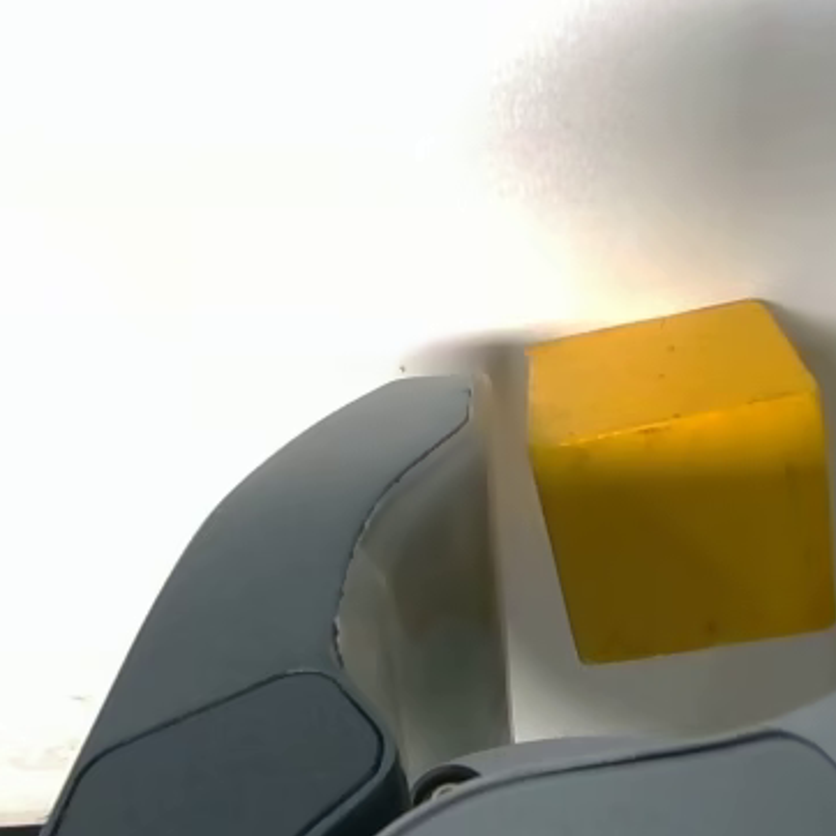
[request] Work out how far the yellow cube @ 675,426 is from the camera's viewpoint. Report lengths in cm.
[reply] 11.9cm.
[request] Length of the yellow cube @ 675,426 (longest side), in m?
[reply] 0.054m.
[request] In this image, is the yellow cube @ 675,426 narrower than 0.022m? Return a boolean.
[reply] False
